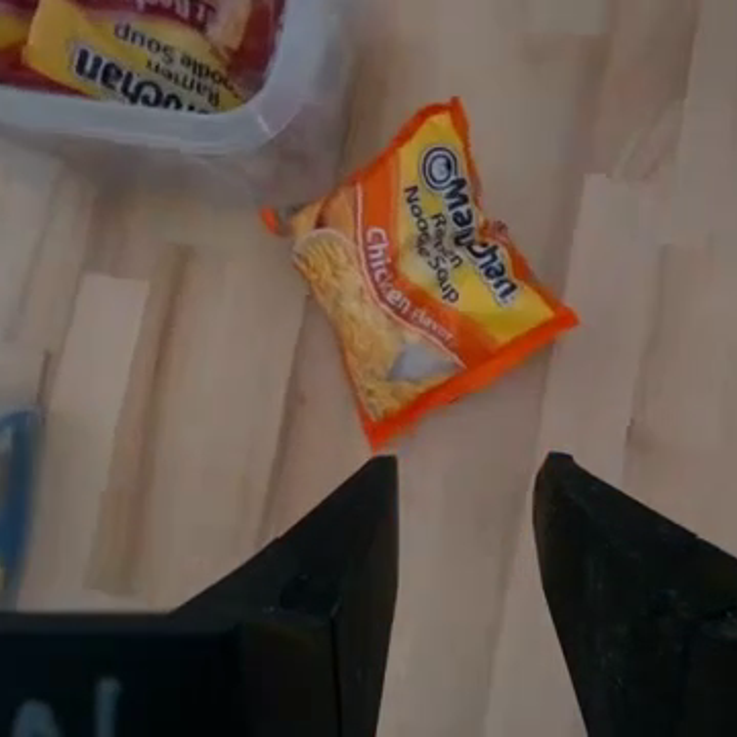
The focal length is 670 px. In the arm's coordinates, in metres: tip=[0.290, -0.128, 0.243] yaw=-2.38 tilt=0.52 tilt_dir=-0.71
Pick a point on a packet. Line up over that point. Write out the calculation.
Packet: at (428, 269)
Where the gripper would land: (461, 486)
Gap right in the picture ≈ -0.016 m
Gap up in the picture ≈ 0.106 m
Picture right, in the arm's axes = (cos(yaw), sin(yaw)) = (cos(-2.38), sin(-2.38)) = (-0.724, -0.690)
Picture up, in the arm's axes = (-sin(yaw), cos(yaw)) = (0.690, -0.724)
Move = gap right · picture right + gap up · picture up = -0.016 · (-0.724, -0.690) + 0.106 · (0.690, -0.724) = (0.085, -0.066) m
Goal = tip + move = (0.290, -0.128) + (0.085, -0.066) = (0.375, -0.194) m
Length of the move = √(0.085² + (-0.066)²) = 0.108 m
Lined up before moving (within 0.02 m)? 0.108 ≥ 0.02, so no
